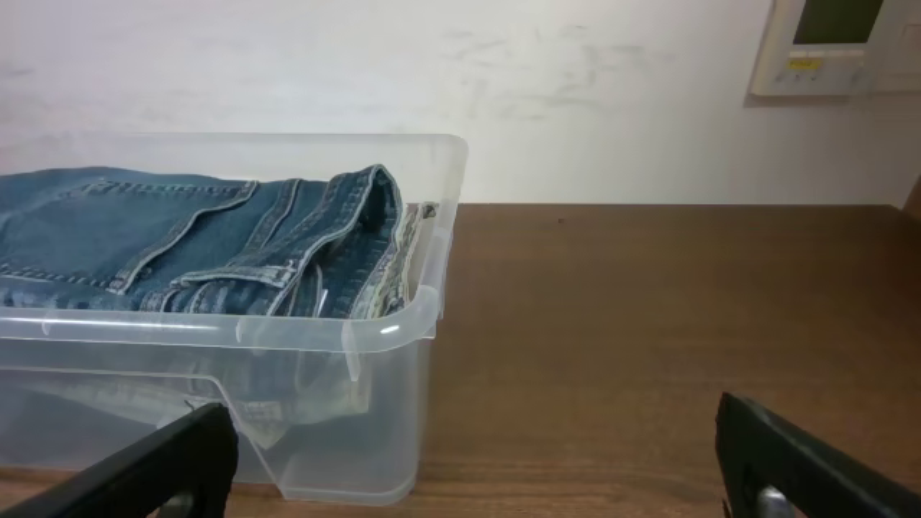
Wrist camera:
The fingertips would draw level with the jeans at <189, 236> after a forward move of 20.3 centimeters.
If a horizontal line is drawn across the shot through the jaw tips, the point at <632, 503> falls below it.
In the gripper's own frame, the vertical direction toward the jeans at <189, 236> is down.
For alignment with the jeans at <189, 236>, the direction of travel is left.
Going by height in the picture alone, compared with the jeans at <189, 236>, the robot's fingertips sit lower.
